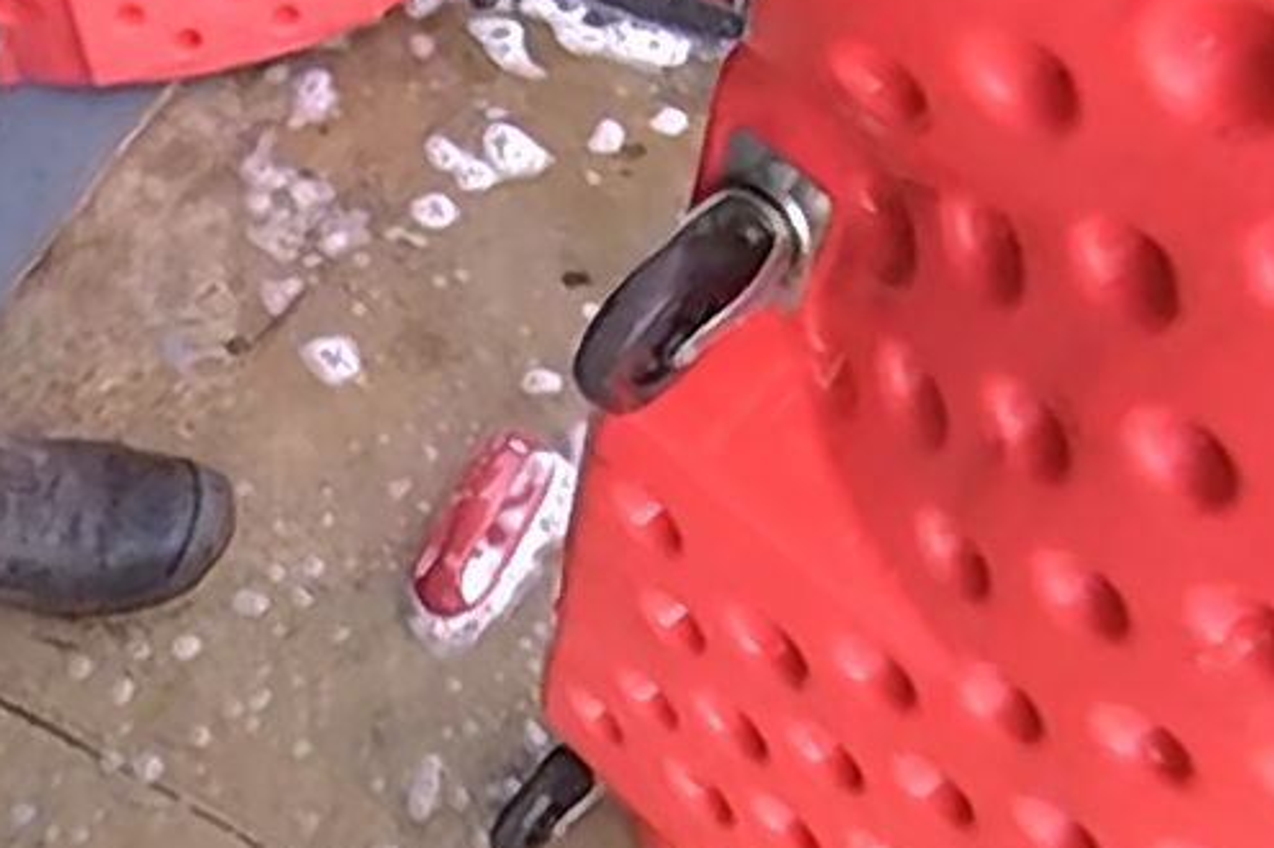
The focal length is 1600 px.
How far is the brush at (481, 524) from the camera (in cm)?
104.3
